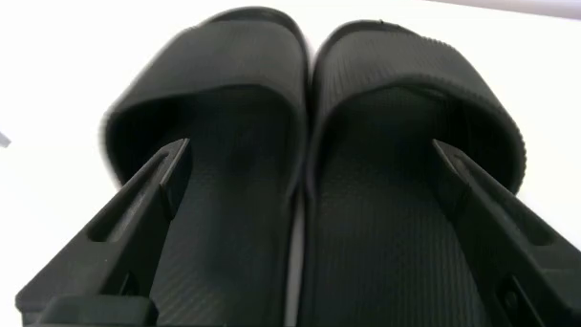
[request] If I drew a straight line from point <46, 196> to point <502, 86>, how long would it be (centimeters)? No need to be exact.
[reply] 31 centimeters
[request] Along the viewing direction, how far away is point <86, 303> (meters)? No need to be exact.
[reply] 0.06 meters
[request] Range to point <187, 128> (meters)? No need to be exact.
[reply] 0.18 meters
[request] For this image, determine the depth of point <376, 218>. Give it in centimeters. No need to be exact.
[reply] 16 centimeters
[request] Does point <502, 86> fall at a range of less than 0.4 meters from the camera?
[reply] yes
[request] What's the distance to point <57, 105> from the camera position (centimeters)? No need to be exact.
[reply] 22 centimeters
